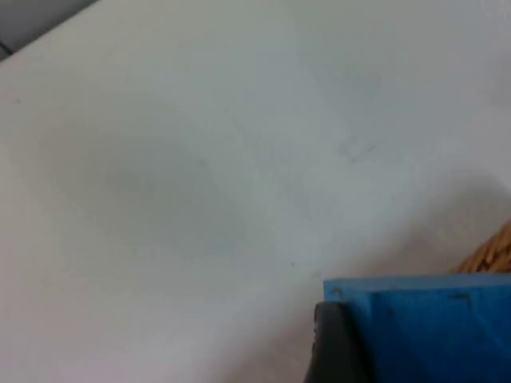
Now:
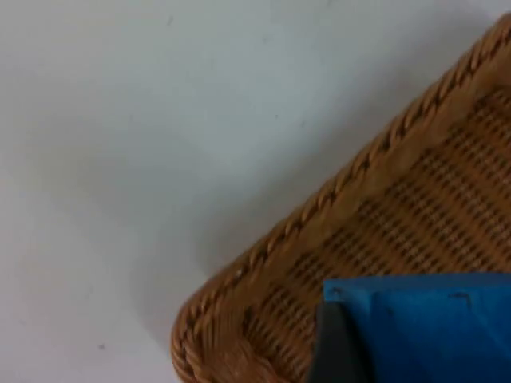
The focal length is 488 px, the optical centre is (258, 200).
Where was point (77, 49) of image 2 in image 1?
[103, 191]
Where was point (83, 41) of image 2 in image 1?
[110, 184]
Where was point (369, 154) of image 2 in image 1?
hidden
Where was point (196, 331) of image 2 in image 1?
out of view
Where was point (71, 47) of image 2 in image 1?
[97, 189]
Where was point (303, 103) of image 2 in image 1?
[316, 263]
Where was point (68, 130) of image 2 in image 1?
[85, 270]
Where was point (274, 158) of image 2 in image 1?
[284, 315]
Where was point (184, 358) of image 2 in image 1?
out of view
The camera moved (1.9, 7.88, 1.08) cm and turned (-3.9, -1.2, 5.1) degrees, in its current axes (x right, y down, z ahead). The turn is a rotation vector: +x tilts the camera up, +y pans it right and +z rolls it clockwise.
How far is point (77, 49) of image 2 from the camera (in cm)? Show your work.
Same point in image 1: (103, 191)
Lens distortion: small
Without the rotation = (103, 191) rotated by (3.9, 1.2, -5.1) degrees = (112, 171)
Disparity in y = 171 - 49 = 122 px
Pixels from centre = 171 - 200 = -29 px
Depth = (focal length · move down - pixels from centre · move ahead) / disparity = (488 · 7.88 - (-29) · 1.08) / 122 = (3845.44 - (-31.32)) / 122 = 3876.76 / 122 = 31.8 cm
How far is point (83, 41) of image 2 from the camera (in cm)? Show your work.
Same point in image 1: (110, 184)
Lens distortion: small
Without the rotation = (110, 184) rotated by (3.9, 1.2, -5.1) degrees = (118, 164)
Disparity in y = 164 - 41 = 123 px
Pixels from centre = 164 - 200 = -36 px
Depth = (focal length · move down - pixels from centre · move ahead) / disparity = (488 · 7.88 - (-36) · 1.08) / 123 = (3845.44 - (-38.88)) / 123 = 3884.32 / 123 = 31.6 cm
